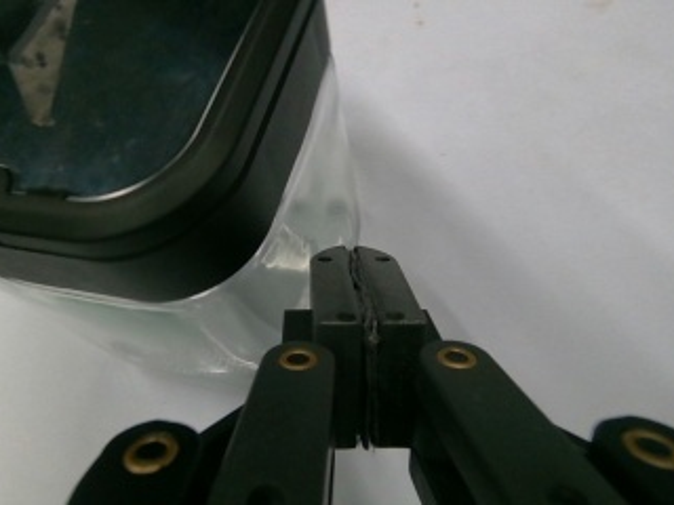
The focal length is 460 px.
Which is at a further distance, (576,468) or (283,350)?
(283,350)

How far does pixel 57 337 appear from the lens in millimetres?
143

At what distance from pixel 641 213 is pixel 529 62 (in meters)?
0.076

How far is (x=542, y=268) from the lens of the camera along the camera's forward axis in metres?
0.138

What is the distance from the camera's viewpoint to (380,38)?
0.201m

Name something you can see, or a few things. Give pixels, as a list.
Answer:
- jar [285,261]
- lid [106,135]

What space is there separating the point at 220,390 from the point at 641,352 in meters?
0.111

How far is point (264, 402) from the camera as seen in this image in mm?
60

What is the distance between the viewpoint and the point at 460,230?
147 millimetres

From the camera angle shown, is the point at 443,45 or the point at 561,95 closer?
the point at 561,95

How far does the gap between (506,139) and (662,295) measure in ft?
0.224

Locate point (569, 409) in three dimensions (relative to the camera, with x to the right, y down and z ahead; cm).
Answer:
(5.8, 3.9, 11.8)

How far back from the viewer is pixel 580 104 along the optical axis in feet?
0.553

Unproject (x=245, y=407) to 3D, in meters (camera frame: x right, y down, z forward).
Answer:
(-0.012, 0.020, 0.060)

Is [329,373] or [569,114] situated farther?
[569,114]

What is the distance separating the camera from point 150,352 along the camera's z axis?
0.133m

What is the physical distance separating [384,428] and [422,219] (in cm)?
8.6

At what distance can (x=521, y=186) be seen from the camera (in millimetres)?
153
